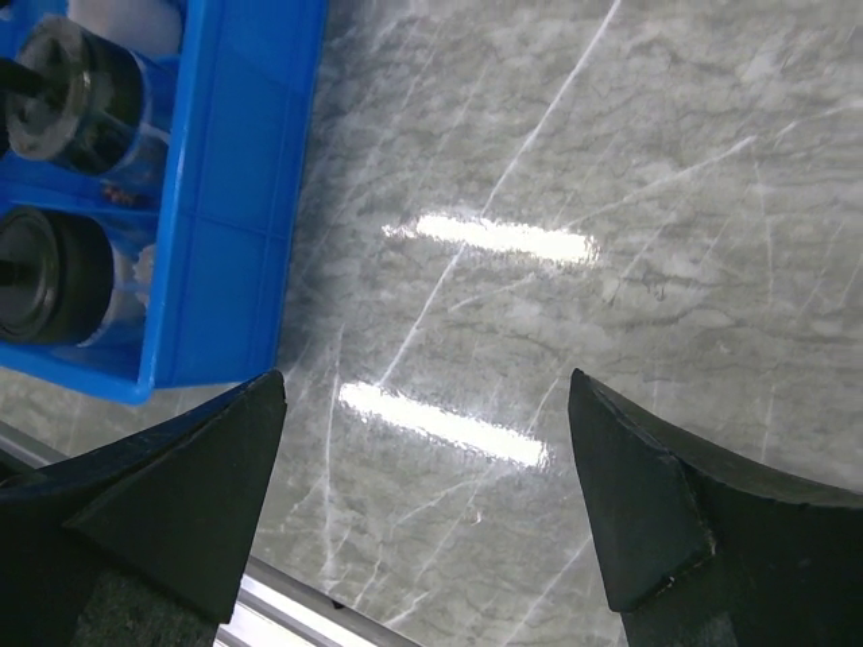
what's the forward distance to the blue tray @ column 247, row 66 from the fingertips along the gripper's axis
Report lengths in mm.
About 178 mm.
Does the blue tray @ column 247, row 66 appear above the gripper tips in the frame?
Yes.
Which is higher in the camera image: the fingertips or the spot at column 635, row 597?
The fingertips.
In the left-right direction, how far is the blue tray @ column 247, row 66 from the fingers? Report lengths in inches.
Left by 3.6 in.
